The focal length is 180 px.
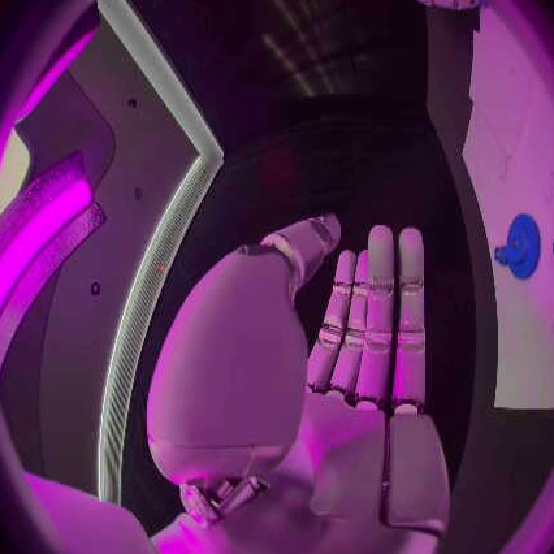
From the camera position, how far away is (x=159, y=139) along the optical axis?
1.29m

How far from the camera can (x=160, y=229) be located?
4.544 ft

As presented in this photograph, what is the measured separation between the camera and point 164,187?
1.41 metres

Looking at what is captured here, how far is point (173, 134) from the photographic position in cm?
140.3

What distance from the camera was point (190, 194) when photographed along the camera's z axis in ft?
5.13

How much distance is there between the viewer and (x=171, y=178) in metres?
1.46

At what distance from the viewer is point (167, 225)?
141.3 centimetres

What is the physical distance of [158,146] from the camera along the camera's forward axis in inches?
50.65

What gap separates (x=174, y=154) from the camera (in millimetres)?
1456
